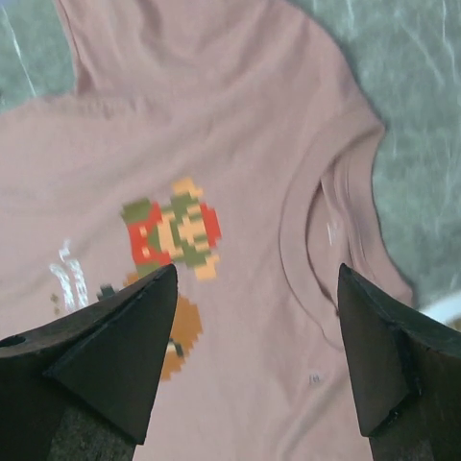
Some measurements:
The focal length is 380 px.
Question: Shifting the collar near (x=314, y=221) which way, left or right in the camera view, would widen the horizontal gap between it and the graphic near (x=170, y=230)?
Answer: right

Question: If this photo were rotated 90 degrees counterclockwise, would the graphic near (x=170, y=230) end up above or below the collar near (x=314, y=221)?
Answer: below

